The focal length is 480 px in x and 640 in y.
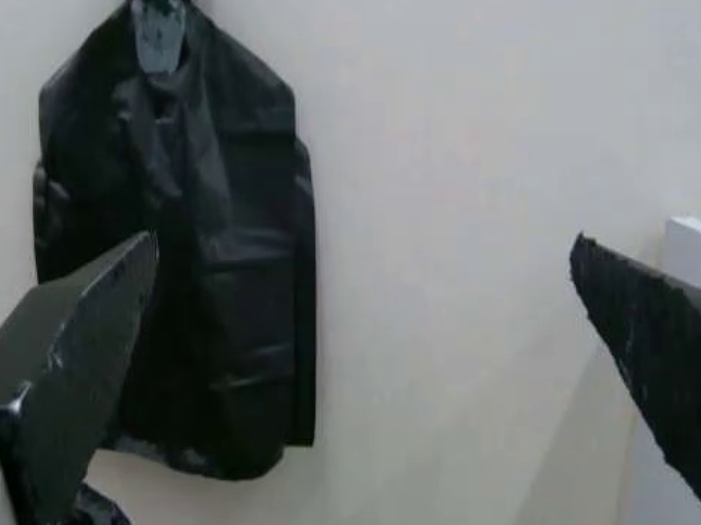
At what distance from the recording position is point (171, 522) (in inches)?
23.86

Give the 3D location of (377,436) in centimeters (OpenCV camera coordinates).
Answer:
(3.0, 15.5, 58.5)

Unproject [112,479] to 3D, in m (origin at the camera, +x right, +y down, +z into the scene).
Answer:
(-0.303, 0.207, 0.591)

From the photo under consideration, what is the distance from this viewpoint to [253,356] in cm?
50.7

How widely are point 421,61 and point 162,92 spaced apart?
26.2cm

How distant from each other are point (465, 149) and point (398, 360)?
0.632 feet

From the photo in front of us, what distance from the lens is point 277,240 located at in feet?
1.646

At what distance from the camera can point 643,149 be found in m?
0.531

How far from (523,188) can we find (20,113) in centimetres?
55.0

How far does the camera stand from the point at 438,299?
554 millimetres

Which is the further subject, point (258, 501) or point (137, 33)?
point (258, 501)

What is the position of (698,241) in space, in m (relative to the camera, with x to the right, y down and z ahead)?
(0.341, -0.016, 0.500)

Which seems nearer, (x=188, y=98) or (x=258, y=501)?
(x=188, y=98)

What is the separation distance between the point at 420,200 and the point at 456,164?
0.047m

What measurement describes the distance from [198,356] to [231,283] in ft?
0.221

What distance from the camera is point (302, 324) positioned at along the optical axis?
0.523 metres

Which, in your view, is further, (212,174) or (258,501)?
(258,501)

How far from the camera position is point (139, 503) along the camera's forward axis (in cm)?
59.9

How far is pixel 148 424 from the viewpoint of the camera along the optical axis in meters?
0.516

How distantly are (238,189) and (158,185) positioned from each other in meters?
0.080

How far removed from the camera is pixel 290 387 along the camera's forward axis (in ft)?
1.728
